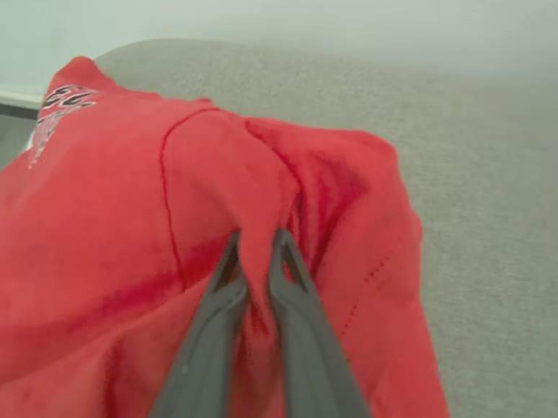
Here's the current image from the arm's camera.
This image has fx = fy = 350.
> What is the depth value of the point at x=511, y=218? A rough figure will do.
0.23 m or so.
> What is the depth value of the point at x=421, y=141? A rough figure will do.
0.24 m or so.
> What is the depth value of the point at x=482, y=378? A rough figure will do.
0.17 m or so.
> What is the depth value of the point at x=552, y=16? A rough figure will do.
0.35 m or so.
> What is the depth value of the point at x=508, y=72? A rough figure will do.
0.40 m or so.
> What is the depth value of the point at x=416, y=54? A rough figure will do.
0.39 m or so.
